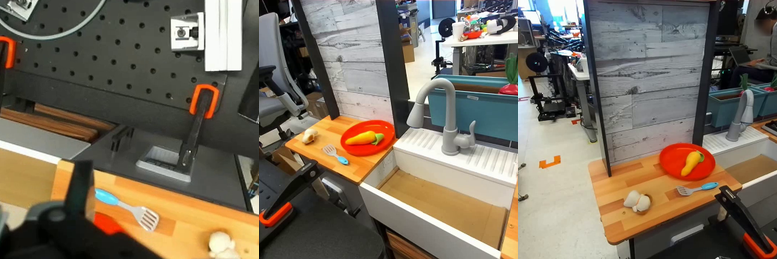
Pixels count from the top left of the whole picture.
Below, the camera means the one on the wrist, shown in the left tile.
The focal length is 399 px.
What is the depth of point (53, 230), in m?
0.11
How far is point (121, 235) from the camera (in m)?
0.10
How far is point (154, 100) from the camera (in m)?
0.51
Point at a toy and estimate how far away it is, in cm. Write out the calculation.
Pixel: (221, 243)
Opposite edges: (208, 245), (235, 246)
Span in the image = √((235 − 208)² + (246 − 245)²) = 27 px
Physical span ≈ 4.2 cm
Depth = focal length × physical span ÷ span in the image = 399 × 4.2 ÷ 27 = 62.1 cm
